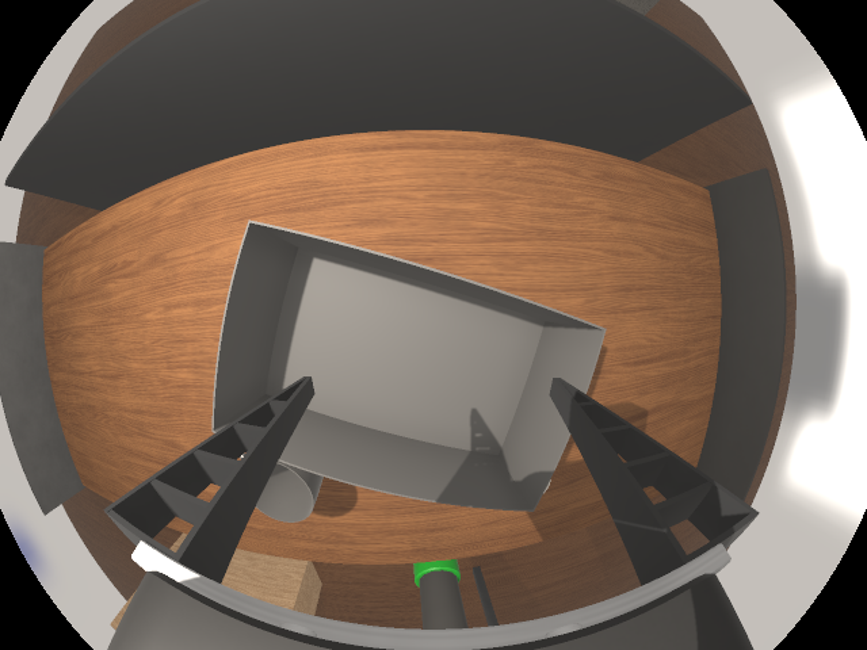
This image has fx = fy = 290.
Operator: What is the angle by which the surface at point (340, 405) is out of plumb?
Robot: Roughly 90°.
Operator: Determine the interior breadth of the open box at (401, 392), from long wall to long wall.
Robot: Roughly 21.7cm.
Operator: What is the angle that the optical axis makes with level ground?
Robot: Roughly 83°.
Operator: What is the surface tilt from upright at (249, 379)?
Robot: Roughly 0°.
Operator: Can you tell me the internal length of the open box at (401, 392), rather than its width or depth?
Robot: Roughly 36.4cm.
